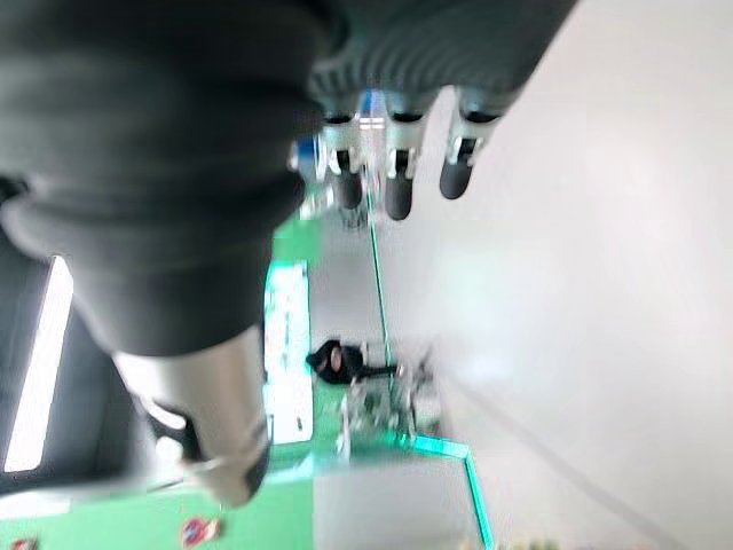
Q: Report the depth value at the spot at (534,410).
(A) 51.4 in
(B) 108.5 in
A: (A) 51.4 in
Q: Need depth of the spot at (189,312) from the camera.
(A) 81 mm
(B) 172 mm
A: (A) 81 mm
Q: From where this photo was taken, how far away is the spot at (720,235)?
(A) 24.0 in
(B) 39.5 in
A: (A) 24.0 in
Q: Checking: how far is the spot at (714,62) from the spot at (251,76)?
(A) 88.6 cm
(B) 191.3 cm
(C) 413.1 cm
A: (A) 88.6 cm
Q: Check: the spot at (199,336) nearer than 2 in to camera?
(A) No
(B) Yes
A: (A) No
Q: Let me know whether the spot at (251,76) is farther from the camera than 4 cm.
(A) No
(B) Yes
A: (B) Yes
